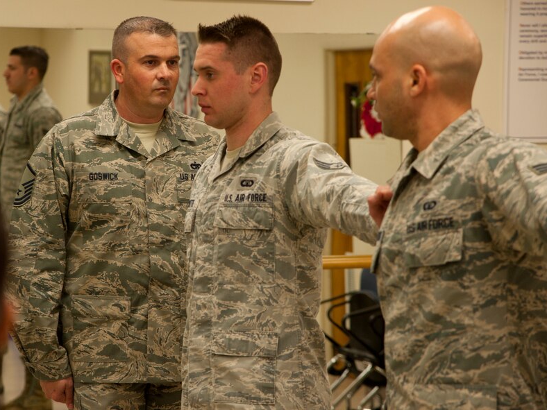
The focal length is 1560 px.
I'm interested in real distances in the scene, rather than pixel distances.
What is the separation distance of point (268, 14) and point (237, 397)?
11.8ft

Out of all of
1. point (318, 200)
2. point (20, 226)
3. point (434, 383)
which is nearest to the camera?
point (434, 383)

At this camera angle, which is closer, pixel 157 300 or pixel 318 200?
pixel 318 200

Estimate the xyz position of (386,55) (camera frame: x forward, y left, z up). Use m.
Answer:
(3.39, -0.25, 0.32)

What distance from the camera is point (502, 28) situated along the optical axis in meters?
7.86

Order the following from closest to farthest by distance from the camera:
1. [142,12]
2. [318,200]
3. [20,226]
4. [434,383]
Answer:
[434,383]
[318,200]
[20,226]
[142,12]

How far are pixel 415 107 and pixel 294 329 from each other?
1.25 meters

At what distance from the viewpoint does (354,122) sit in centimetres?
850

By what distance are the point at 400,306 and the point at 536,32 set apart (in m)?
4.75

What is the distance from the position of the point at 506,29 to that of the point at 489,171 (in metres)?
4.91

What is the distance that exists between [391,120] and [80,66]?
4652 mm

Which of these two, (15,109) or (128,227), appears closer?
(128,227)

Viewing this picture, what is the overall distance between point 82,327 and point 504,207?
9.94 feet

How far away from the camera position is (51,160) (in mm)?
5695

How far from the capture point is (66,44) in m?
7.67

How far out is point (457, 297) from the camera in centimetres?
317

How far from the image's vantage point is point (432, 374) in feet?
10.5

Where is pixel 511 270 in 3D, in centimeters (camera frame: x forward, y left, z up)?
(313, -48, -13)

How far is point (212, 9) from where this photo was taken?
7623 mm

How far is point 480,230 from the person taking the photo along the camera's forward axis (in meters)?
3.12

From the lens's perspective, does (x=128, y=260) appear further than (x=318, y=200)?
Yes

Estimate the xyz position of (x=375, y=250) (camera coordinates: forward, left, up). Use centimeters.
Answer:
(348, -23, -10)

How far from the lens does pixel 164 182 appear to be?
19.1ft
